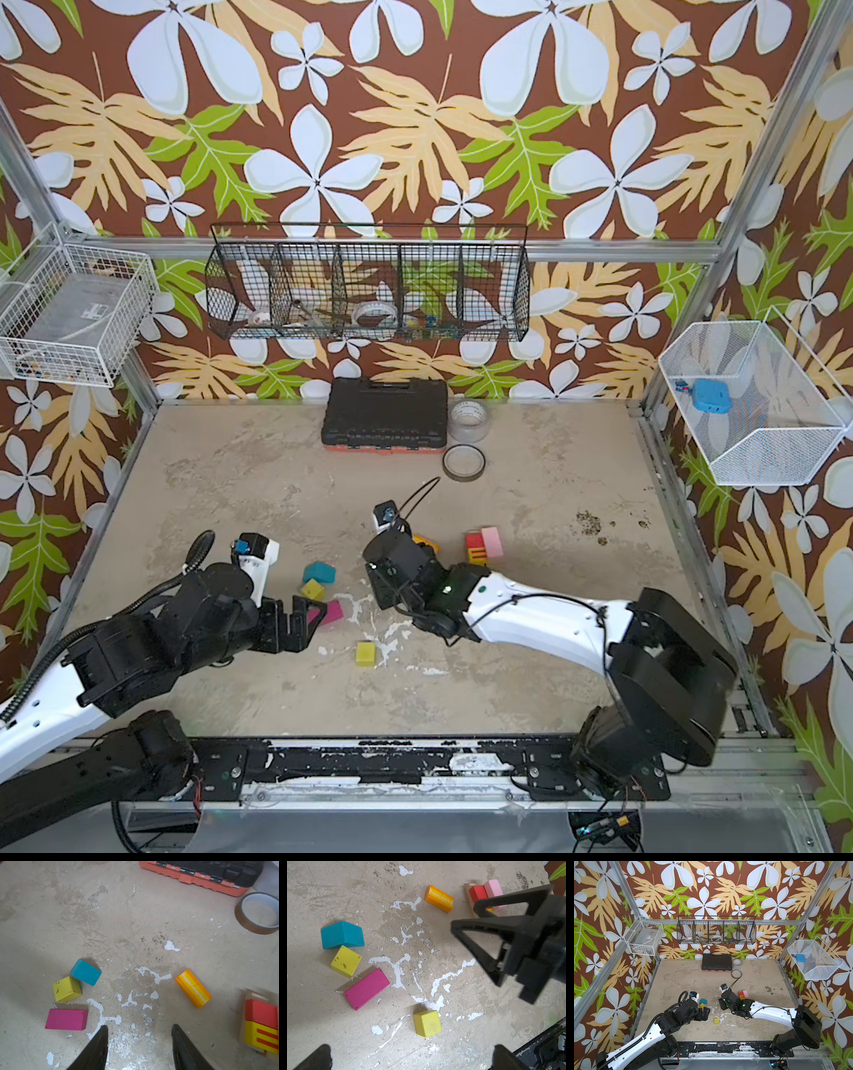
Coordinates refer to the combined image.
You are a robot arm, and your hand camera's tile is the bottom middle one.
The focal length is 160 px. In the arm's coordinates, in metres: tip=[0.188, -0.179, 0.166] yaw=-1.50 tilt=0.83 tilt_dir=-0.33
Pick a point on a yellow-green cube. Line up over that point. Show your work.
Yellow-green cube: at (345, 961)
Where the gripper would land: (366, 1030)
Offset right in the image: about -0.037 m
Offset up in the image: about 0.085 m
Image right, in the arm's axes = (cos(yaw), sin(yaw)) = (cos(-1.50), sin(-1.50)) = (0.071, -0.997)
Image up, in the arm's axes = (-sin(yaw), cos(yaw)) = (0.997, 0.071)
Move = offset right * image right + offset up * image up = -0.037 * (0.071, -0.997) + 0.085 * (0.997, 0.071) = (0.082, 0.043) m
New position = tip + move = (0.188, -0.179) + (0.082, 0.043) = (0.270, -0.136) m
Length of the move = sqrt(0.082^2 + 0.043^2) = 0.093 m
Lined up already (within 0.02 m)? 0.093 >= 0.02, so no
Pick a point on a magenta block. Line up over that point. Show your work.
Magenta block: at (366, 988)
Where the gripper would land: (366, 1030)
Offset right in the image: about -0.006 m
Offset up in the image: about 0.055 m
Image right, in the arm's axes = (cos(yaw), sin(yaw)) = (cos(-1.50), sin(-1.50)) = (0.071, -0.997)
Image up, in the arm's axes = (-sin(yaw), cos(yaw)) = (0.997, 0.071)
Move = offset right * image right + offset up * image up = -0.006 * (0.071, -0.997) + 0.055 * (0.997, 0.071) = (0.054, 0.010) m
New position = tip + move = (0.188, -0.179) + (0.054, 0.010) = (0.242, -0.169) m
Length of the move = sqrt(0.054^2 + 0.010^2) = 0.055 m
Lined up already (within 0.02 m)? 0.055 >= 0.02, so no
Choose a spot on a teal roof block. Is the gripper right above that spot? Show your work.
Teal roof block: at (342, 935)
Where the gripper would land: (366, 1030)
Offset right in the image: about -0.045 m
Offset up in the image: about 0.118 m
Image right, in the arm's axes = (cos(yaw), sin(yaw)) = (cos(-1.50), sin(-1.50)) = (0.071, -0.997)
Image up, in the arm's axes = (-sin(yaw), cos(yaw)) = (0.997, 0.071)
Move = offset right * image right + offset up * image up = -0.045 * (0.071, -0.997) + 0.118 * (0.997, 0.071) = (0.114, 0.053) m
New position = tip + move = (0.188, -0.179) + (0.114, 0.053) = (0.302, -0.126) m
Length of the move = sqrt(0.114^2 + 0.053^2) = 0.126 m
Lined up (within 0.02 m)? 0.126 >= 0.02, so no
